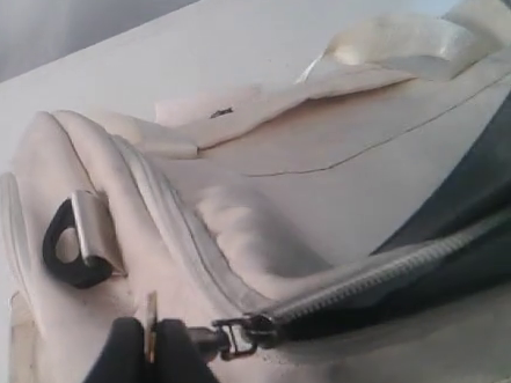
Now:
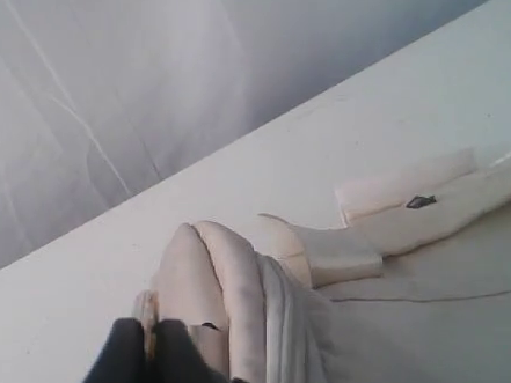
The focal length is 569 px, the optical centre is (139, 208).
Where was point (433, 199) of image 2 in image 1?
[231, 110]
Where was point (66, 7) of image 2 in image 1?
out of view
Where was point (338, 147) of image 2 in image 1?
[150, 75]
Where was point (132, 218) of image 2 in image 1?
out of view
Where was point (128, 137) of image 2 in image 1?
out of view
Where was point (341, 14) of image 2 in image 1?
out of view
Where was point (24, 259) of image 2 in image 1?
out of view
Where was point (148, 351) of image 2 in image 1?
on the gripper
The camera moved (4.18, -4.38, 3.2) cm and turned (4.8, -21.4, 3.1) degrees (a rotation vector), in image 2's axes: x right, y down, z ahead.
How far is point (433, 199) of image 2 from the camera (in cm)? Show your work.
In image 1: (231, 110)
Lens distortion: small
With the camera's turn undone = (231, 110) rotated by (-4.8, 21.4, -3.1) degrees = (467, 137)
Disparity in y = 137 - 199 = -62 px
Pixels from centre = 137 - 208 = -71 px
Depth = (focal length * move down - pixels from centre * move ahead) / disparity = (569 * (-4.38) - (-71) * 3.2) / (-62) = (-2492.22 - (-227.2)) / (-62) = -2265.02 / (-62) = 36.5 cm
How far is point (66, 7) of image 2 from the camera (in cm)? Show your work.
In image 1: out of view, so can't triangulate
Depth by eye: about 58.2 cm
